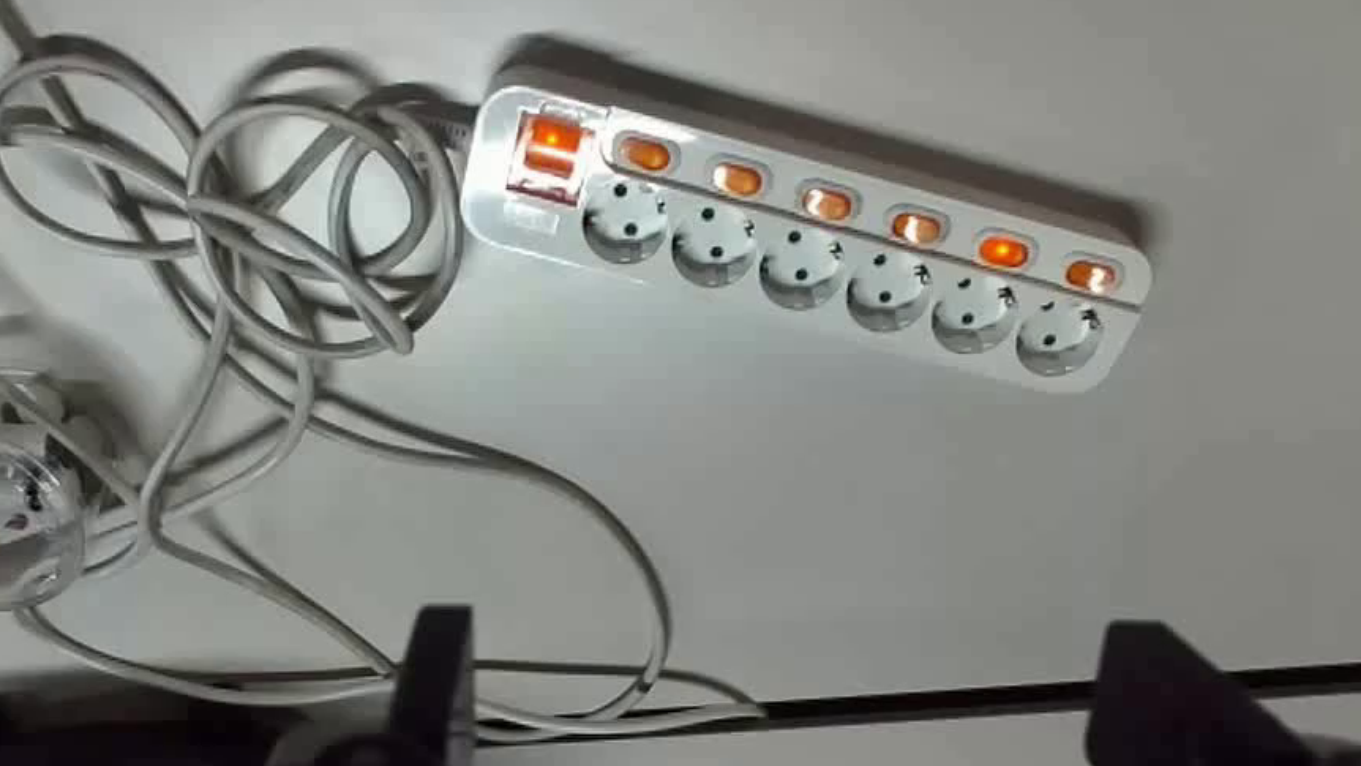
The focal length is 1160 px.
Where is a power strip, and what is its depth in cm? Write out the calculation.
Position in the image: (640, 188)
Opposite edges: (473, 141), (1134, 328)
Apparent size = √((1134 - 473)² + (328 - 141)²) = 687 px
Physical size ≈ 31.6 cm
Distance = focal length × physical size / apparent size = 1160 × 31.6 / 687 = 53.4 cm
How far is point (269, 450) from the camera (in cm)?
64.5
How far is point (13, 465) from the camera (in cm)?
59.6
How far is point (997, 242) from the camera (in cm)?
52.3
